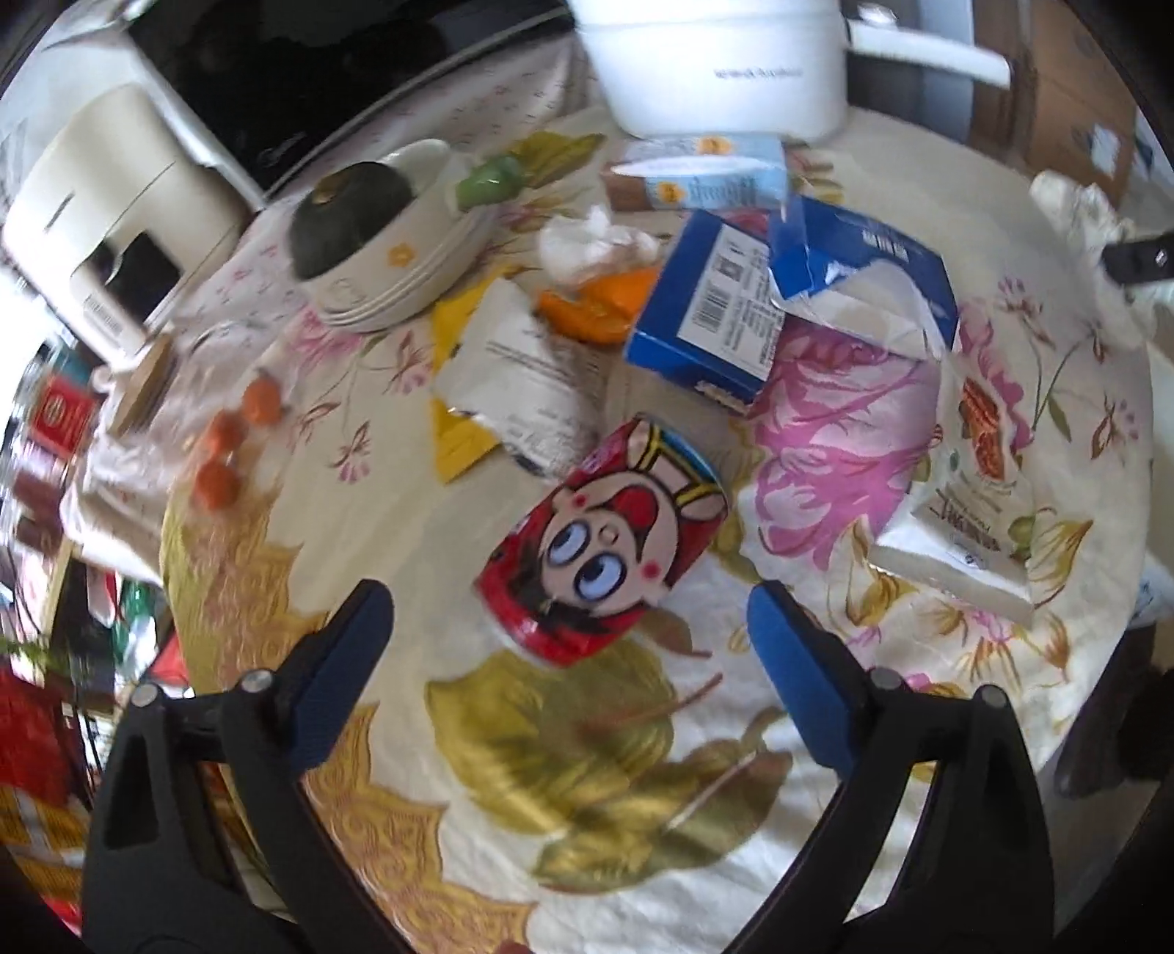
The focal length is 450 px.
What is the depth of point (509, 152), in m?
0.367
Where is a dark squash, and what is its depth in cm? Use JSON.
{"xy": [367, 213], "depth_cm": 23.4}
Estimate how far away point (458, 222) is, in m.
0.252
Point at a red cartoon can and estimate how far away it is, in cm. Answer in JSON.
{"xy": [610, 536], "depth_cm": 13.2}
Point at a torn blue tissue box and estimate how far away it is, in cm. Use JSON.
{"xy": [866, 272], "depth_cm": 15.6}
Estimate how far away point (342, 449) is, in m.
0.263
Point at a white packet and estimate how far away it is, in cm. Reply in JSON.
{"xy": [522, 382], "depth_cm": 18.8}
